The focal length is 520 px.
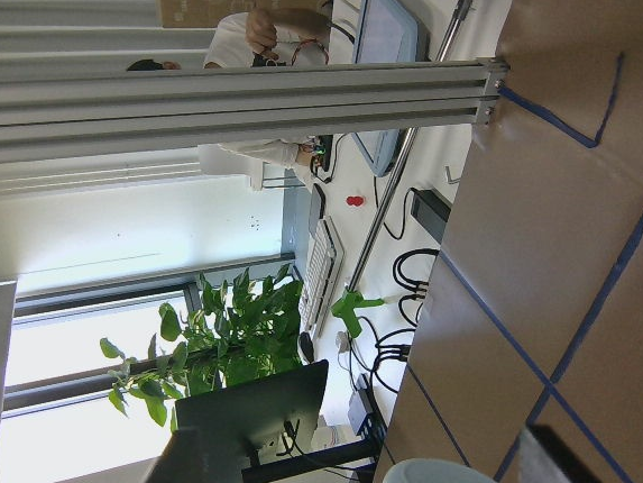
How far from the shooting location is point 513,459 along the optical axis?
0.638 metres

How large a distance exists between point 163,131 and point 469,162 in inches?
14.30

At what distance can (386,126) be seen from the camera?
53.7 centimetres

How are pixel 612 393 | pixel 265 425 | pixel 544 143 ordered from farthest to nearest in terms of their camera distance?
pixel 265 425 → pixel 544 143 → pixel 612 393

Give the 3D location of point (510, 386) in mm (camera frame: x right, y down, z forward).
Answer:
(226, 175, 625)

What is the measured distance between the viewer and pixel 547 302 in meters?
0.547

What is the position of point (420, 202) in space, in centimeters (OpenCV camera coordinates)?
(16.1, -6.3, 85.4)

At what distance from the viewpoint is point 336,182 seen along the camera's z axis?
1.267 metres

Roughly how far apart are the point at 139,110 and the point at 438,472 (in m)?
0.383

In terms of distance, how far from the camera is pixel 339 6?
1120mm

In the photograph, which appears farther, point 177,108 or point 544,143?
point 544,143

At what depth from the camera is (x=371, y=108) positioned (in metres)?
0.519

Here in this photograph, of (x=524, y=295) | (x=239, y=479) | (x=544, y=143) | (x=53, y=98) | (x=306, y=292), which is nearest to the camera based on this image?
(x=53, y=98)

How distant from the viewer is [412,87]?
524 mm

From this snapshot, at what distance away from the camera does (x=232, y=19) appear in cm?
150.1

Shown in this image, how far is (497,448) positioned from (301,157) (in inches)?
48.37

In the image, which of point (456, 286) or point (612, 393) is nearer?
point (612, 393)

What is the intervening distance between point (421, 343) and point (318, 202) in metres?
0.656

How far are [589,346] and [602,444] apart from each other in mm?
97

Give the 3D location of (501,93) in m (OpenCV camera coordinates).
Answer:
(0.190, -0.156, 0.557)

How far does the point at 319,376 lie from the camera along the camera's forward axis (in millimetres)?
1099

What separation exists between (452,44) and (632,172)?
379 millimetres

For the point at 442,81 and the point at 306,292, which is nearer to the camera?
the point at 442,81
